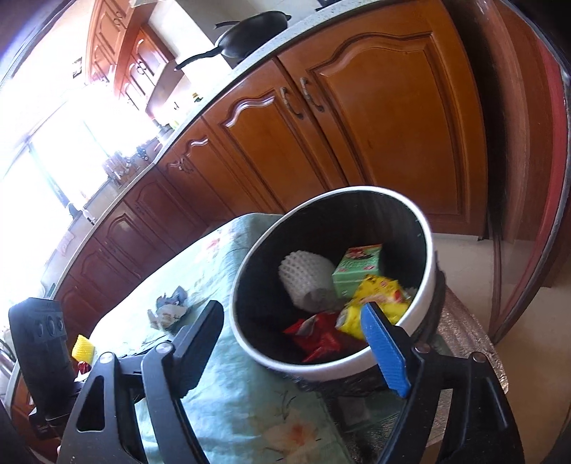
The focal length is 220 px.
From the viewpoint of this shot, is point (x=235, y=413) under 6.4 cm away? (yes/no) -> No.
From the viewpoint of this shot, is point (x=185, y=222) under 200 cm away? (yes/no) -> Yes.
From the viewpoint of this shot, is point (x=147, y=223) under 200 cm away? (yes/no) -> Yes.
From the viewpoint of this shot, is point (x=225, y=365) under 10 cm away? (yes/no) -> No.
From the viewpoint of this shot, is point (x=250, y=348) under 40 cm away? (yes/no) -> Yes.
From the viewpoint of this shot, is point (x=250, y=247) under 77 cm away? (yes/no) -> Yes.
